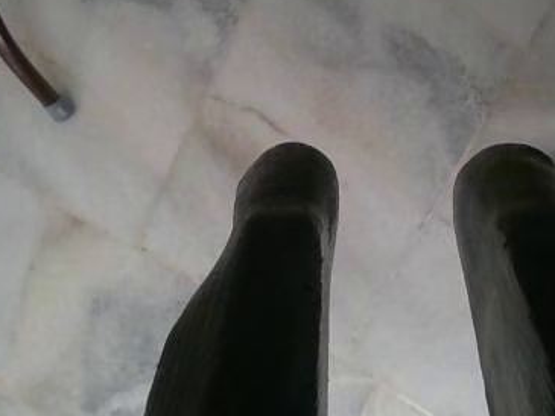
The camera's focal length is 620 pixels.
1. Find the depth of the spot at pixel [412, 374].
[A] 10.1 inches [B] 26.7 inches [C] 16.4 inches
[B]
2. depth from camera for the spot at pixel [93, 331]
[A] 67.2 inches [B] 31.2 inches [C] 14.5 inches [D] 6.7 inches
[B]
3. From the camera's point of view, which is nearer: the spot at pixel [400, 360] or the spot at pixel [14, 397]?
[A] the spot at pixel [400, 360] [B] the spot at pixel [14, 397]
[A]
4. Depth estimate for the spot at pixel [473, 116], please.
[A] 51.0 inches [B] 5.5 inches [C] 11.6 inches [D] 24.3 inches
[D]
